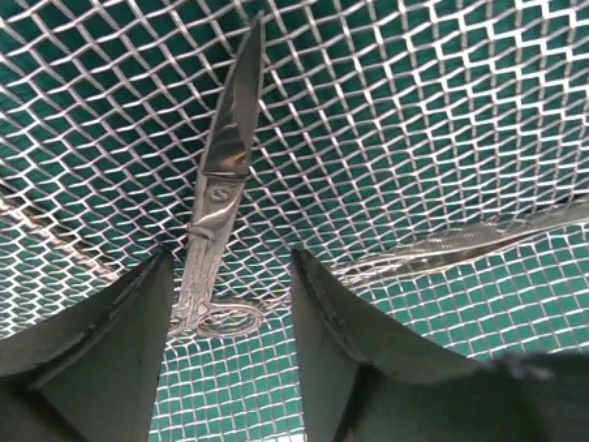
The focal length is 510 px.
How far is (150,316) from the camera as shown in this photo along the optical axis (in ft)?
0.384

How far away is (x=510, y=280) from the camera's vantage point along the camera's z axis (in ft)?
0.558

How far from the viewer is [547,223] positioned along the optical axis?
0.157m

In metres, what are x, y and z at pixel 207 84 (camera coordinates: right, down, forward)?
(-0.017, -0.027, 0.100)

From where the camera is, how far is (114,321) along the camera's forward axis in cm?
8.8

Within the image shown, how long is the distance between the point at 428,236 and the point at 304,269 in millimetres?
54

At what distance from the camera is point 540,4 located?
9.9 cm

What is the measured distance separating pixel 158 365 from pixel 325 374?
0.209 feet

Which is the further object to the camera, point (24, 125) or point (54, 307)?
point (54, 307)

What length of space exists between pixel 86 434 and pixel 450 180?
0.347ft

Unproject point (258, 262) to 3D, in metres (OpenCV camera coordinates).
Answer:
(-0.011, 0.013, 0.156)

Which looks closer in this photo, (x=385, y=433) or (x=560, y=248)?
(x=385, y=433)

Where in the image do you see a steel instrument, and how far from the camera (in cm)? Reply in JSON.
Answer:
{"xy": [224, 161], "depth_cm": 11.3}

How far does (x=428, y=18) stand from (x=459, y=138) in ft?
0.123

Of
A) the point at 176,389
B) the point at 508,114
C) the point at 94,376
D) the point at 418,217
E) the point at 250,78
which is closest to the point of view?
the point at 94,376

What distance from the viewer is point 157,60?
0.307 feet

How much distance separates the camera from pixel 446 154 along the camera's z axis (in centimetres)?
13.0

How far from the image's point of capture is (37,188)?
4.64 inches
